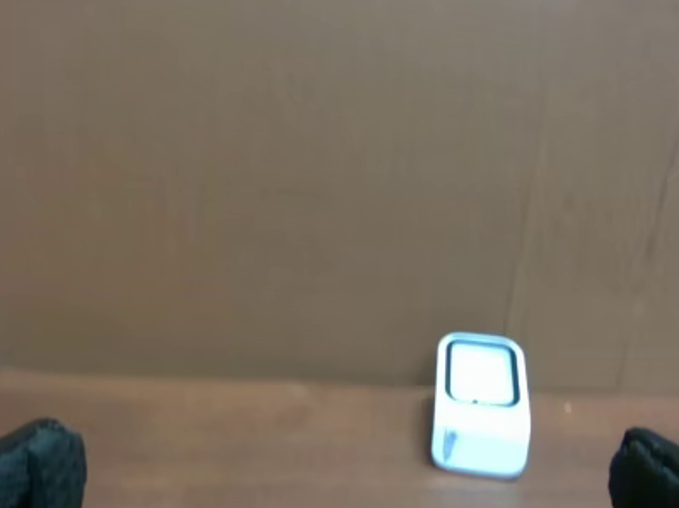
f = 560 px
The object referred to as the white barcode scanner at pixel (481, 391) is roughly 140 mm long.
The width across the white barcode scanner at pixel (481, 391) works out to 88 mm.
